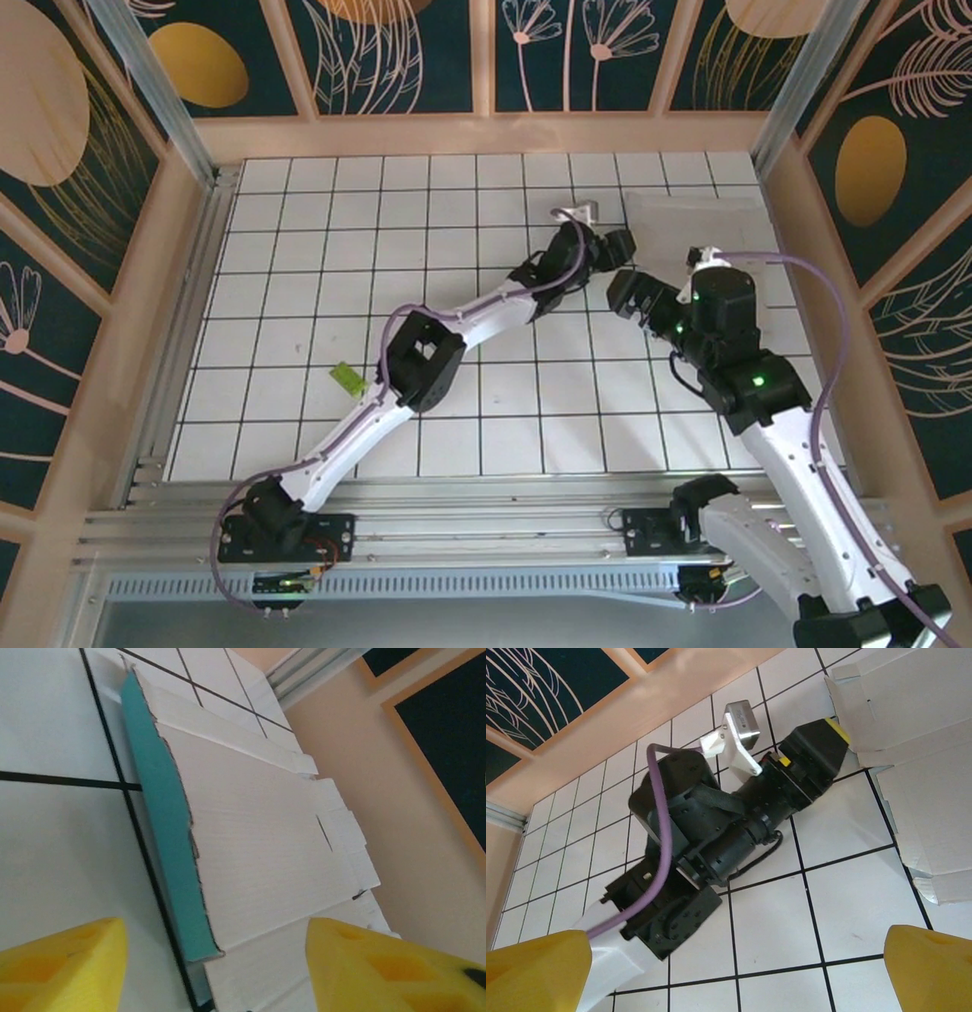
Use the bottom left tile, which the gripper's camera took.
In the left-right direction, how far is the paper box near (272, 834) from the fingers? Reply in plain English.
The lateral move that lines the hand up with the paper box near (272, 834) is 4.3 cm to the right.
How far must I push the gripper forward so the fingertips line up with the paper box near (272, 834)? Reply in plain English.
Ignoring sideways offset, the paper box near (272, 834) is ahead of the fingertips along the gripper's pointing direction by 14.5 cm.
